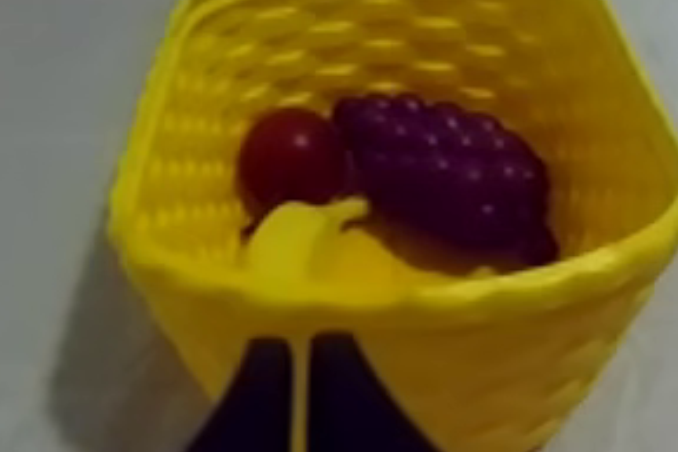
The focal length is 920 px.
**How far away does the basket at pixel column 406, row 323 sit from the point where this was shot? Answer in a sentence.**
The distance from the camera to the basket at pixel column 406, row 323 is 23.1 cm.

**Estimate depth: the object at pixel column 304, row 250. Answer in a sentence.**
The camera sees the object at pixel column 304, row 250 at a depth of 37.4 cm.

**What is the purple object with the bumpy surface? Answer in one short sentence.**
It is a bunch of grapes, probably a toy one.

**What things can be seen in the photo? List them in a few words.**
Yellow basket, purple grapes, round red fruit, yellow fruit, black gripper fingers

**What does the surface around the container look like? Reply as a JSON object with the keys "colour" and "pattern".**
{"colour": "pale grey", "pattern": "plain"}

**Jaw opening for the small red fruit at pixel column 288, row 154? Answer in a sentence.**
A grasp on the small red fruit at pixel column 288, row 154 requires a jaw opening of about 4.8 cm.

